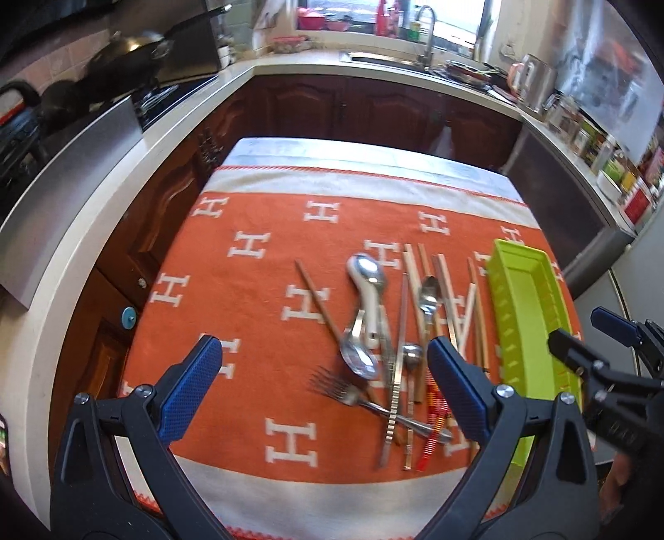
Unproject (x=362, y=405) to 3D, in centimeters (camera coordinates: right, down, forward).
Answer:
(3.6, 14.0, 21.7)

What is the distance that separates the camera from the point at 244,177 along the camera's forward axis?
41.1 centimetres

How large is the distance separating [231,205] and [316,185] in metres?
0.141

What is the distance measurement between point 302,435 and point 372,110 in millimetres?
971

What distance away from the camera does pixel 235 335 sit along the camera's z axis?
252 mm

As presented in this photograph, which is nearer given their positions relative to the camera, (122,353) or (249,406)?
(249,406)

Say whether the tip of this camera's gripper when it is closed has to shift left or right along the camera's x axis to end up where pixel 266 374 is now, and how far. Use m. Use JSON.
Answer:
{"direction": "left", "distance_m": 0.059}

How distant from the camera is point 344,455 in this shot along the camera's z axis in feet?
0.612

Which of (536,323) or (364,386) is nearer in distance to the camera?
(364,386)

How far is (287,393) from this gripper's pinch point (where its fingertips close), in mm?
135

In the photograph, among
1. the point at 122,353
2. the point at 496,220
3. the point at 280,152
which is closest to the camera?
the point at 122,353

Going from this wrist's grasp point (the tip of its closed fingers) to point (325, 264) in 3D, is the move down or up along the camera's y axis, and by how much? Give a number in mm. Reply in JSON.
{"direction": "up", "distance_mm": 30}

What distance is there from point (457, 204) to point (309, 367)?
36.9cm

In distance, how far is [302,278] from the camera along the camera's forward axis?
0.300 meters

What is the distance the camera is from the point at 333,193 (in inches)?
15.59

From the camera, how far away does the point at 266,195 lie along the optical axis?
385mm

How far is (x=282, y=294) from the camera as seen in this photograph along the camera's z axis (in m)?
0.287

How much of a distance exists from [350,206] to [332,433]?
0.305 meters

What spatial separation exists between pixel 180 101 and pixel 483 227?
27.57 inches

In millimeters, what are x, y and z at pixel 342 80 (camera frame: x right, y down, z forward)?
(62, -629, 730)

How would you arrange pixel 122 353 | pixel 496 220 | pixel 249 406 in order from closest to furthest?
pixel 249 406 < pixel 122 353 < pixel 496 220

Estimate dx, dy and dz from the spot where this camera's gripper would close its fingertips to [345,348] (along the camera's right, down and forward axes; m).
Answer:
(0.019, 0.048, 0.102)

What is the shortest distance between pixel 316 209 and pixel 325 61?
0.733 meters

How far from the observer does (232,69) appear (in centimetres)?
64.8

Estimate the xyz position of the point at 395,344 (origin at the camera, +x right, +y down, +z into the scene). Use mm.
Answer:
(76, 89, 258)

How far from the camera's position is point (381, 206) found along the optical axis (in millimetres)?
386

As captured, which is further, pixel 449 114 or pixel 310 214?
pixel 449 114
